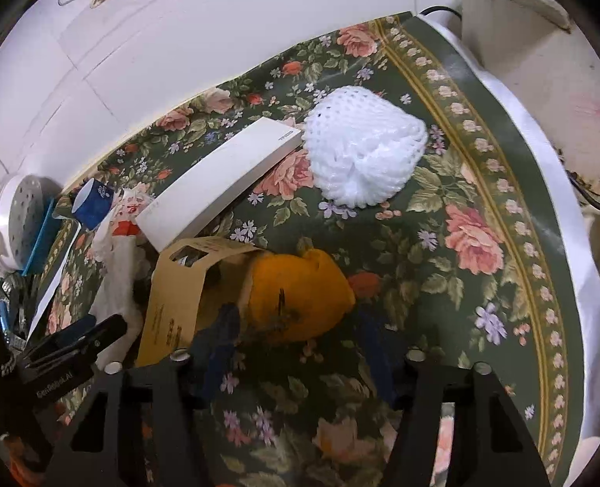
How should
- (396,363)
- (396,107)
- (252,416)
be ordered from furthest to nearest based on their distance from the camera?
(396,107) > (252,416) > (396,363)

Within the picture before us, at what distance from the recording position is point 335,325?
12.5 cm

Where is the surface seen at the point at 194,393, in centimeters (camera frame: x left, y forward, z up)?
(3.3, 5.9, -4.7)

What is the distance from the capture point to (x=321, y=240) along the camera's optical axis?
15.7 centimetres

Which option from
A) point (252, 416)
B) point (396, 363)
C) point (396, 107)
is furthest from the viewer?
point (396, 107)

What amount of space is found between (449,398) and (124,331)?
192mm

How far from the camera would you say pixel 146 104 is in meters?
0.235

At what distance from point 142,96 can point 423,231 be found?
35.6 centimetres

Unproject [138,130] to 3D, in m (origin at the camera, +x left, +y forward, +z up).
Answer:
(0.232, 0.260, 0.165)

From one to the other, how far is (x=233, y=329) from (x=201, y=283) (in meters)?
0.025

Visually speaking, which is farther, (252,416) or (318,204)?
(318,204)

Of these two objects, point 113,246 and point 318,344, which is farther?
point 113,246

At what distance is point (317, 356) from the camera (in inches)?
4.92

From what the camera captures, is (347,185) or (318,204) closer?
(347,185)

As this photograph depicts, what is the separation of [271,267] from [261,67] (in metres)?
0.249

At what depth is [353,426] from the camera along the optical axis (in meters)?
0.102

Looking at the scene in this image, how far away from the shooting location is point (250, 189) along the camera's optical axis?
0.192 m

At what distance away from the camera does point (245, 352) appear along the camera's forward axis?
0.134m

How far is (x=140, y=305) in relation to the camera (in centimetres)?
15.1

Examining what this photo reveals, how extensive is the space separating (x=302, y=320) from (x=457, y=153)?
0.568ft

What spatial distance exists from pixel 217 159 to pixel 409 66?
194 mm

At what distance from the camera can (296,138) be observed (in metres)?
0.196

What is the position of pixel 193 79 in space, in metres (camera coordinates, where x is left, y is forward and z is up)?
(0.132, 0.227, 0.207)
